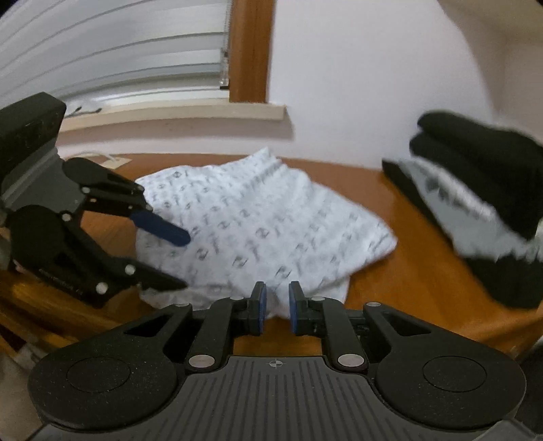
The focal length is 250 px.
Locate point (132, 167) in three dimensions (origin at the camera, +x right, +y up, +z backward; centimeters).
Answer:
(-32.4, 12.2, -46.8)

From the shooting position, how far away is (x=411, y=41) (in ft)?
1.214

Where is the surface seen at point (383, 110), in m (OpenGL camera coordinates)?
(0.212, 0.236, -0.458)

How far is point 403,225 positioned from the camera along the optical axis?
1.252 feet

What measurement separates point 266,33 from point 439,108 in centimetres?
40.1

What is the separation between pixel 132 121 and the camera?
505 mm

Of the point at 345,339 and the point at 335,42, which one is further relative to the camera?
the point at 335,42

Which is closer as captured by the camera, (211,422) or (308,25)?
(211,422)

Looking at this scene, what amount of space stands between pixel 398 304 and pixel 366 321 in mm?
196

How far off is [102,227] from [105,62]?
1.864 ft

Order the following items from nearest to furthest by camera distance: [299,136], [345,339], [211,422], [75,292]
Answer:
[211,422] → [345,339] → [75,292] → [299,136]

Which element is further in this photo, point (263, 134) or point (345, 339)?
point (263, 134)

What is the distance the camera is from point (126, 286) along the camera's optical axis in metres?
0.157

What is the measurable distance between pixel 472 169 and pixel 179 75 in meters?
0.669

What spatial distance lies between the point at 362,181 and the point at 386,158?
8.4 centimetres

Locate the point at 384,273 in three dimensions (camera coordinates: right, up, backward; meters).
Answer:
(0.123, -0.060, -0.283)

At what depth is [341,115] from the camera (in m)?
0.471

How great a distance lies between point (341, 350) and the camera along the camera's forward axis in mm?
62

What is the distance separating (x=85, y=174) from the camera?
0.181 m

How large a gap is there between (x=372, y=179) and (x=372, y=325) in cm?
49.9

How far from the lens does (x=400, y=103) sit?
0.446m

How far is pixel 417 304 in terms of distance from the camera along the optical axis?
245 millimetres

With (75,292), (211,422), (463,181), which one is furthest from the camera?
(463,181)
